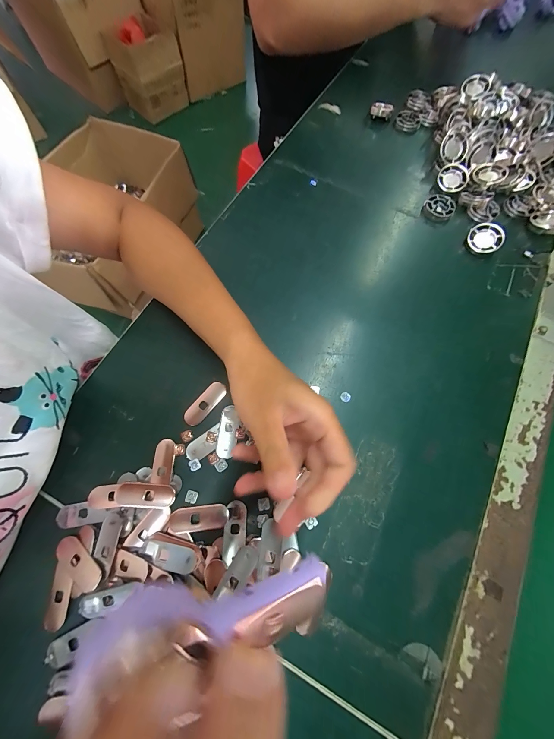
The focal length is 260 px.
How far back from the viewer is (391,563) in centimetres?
22.4

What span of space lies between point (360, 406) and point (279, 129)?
701mm

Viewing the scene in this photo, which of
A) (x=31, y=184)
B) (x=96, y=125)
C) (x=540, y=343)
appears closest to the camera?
(x=31, y=184)

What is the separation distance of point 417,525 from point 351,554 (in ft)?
0.21

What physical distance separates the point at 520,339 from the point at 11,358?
480 mm

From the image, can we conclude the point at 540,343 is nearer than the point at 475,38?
Yes

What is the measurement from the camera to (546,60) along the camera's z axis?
608mm

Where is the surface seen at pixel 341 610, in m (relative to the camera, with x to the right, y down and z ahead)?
(0.053, 0.197, 0.214)

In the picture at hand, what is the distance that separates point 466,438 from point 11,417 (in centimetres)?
39.2

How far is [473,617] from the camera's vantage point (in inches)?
8.45

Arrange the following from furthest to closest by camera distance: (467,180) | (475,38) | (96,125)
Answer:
(96,125), (475,38), (467,180)

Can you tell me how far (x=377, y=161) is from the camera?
1.231 feet

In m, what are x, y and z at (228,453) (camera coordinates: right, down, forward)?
(-0.046, 0.080, 0.248)

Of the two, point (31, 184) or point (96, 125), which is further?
point (96, 125)

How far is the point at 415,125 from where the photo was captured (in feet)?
1.36

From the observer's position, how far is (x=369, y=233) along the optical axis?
13.78 inches

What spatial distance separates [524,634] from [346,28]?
121.6 centimetres

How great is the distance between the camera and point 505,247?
0.34m

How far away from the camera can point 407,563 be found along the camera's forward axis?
0.22 m

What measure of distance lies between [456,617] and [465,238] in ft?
1.34

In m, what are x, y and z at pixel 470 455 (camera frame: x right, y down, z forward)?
(0.186, 0.083, 0.252)

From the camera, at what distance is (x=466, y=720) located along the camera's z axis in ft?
0.64

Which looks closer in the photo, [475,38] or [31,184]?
[31,184]
